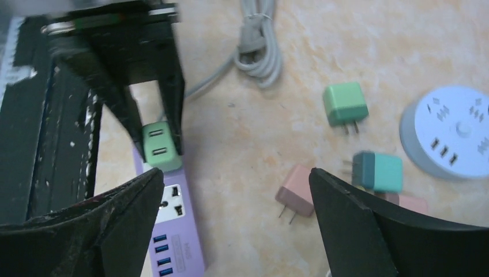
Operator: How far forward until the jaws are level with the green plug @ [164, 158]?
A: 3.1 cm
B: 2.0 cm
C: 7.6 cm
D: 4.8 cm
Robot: D
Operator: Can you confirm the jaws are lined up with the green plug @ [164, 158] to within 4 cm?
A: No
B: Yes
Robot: A
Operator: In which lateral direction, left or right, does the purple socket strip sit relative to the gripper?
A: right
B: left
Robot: B
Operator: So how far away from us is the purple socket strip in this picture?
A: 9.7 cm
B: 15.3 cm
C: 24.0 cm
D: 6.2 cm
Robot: C
